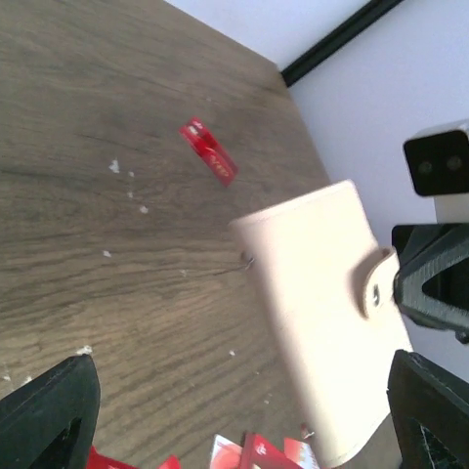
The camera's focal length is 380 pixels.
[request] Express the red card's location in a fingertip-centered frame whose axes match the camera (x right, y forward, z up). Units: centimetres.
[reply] (-4.0, 36.5, 13.8)
